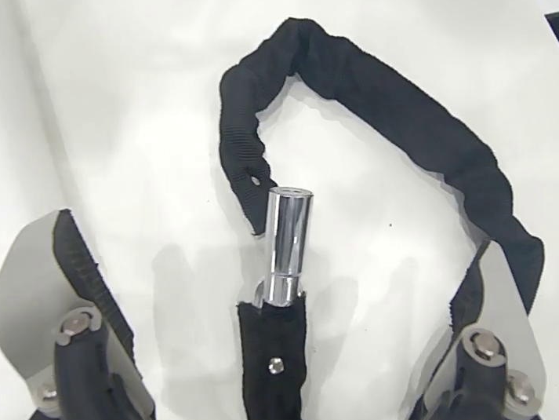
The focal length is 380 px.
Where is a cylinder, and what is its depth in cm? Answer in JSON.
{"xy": [288, 205], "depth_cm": 14.9}
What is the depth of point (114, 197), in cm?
19.5
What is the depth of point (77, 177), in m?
0.197
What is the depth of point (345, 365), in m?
0.179
